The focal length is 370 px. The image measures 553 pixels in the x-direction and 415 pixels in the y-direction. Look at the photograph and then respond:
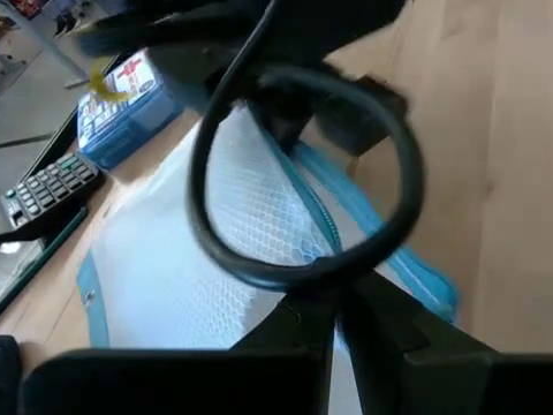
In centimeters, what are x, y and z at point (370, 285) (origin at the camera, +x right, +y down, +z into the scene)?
(2.2, 1.8, 8.4)

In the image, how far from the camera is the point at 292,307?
0.073 metres

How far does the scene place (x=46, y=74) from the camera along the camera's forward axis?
4374 mm

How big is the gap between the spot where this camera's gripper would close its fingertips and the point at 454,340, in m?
0.050

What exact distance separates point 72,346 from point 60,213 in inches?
7.05

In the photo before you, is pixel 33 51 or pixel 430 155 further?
pixel 33 51

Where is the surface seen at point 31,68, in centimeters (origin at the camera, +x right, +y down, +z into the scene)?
(-296.8, -169.0, 475.3)

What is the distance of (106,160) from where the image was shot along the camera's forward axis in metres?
0.476

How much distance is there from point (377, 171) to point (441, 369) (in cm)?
23.1

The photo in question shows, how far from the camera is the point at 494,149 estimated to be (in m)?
0.230

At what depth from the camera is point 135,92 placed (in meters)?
0.469

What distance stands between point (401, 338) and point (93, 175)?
1.572ft

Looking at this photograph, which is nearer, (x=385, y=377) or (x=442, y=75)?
(x=385, y=377)

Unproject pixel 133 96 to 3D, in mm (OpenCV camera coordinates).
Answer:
(-173, -135, 466)

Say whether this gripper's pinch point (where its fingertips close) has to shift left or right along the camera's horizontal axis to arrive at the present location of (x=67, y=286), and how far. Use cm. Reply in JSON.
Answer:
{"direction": "left", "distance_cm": 23.0}

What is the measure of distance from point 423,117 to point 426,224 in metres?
0.093

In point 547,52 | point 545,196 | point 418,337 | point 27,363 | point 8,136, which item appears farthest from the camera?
point 8,136

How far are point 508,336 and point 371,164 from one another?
14.5 centimetres

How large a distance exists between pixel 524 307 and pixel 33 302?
1.462ft

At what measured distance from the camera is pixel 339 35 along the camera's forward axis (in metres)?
0.142

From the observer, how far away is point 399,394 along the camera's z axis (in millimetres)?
60

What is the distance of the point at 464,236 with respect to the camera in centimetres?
21.0

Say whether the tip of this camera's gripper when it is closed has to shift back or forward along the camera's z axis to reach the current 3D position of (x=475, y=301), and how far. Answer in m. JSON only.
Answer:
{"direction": "forward", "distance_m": 0.081}

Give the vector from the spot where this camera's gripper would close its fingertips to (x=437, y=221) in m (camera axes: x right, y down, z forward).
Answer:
(0.082, -0.011, 0.116)

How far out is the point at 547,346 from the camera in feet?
0.533

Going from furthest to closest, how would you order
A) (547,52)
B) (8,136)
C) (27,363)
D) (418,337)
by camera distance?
(8,136) > (27,363) > (547,52) > (418,337)

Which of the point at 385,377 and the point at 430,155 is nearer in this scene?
the point at 385,377
